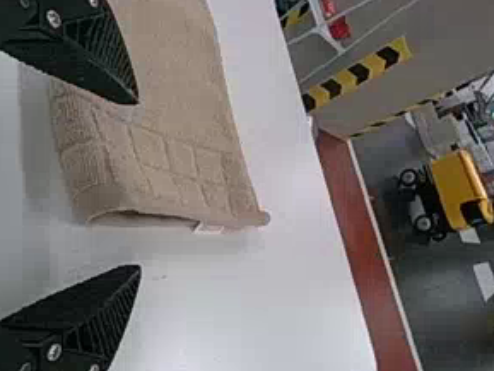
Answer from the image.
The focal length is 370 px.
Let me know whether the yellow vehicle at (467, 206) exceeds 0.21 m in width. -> Yes
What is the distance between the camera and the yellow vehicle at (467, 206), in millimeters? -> 3577 mm
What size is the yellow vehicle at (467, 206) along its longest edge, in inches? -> 28.7 in
